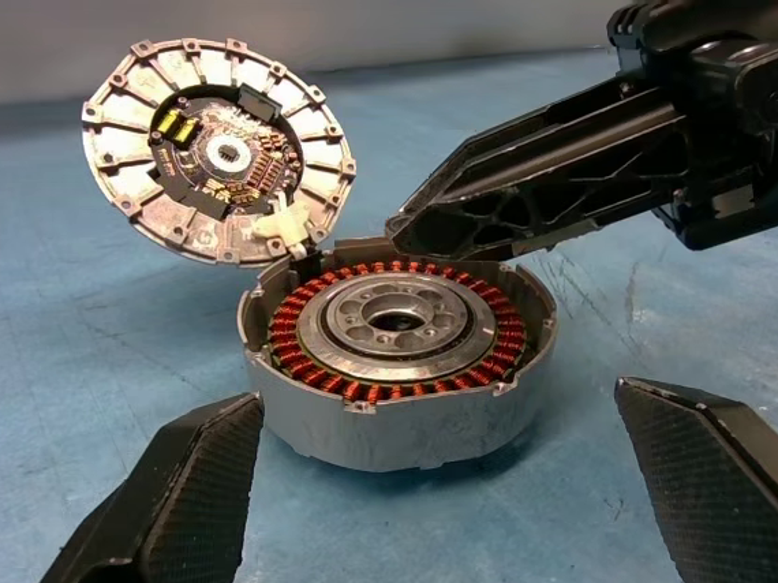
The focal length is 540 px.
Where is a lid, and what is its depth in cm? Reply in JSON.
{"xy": [214, 149], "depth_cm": 18.7}
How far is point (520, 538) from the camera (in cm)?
13.7
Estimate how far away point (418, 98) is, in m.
0.47
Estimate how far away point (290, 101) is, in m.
0.20
